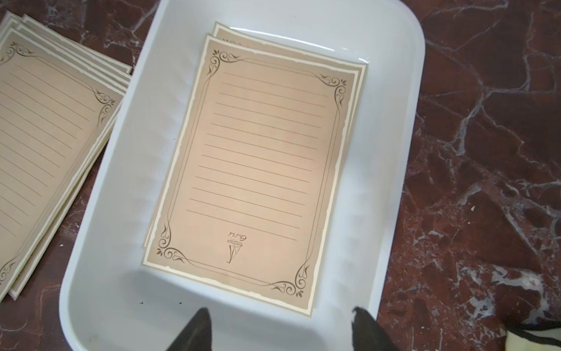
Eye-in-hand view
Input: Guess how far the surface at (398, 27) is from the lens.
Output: Roughly 0.231 m
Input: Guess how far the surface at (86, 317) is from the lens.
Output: Roughly 0.212 m
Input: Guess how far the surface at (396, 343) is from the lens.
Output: Roughly 0.254 m
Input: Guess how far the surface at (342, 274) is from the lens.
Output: Roughly 0.245 m
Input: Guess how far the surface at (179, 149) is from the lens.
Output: Roughly 0.285 m
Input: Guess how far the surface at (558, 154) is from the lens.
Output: Roughly 0.275 m
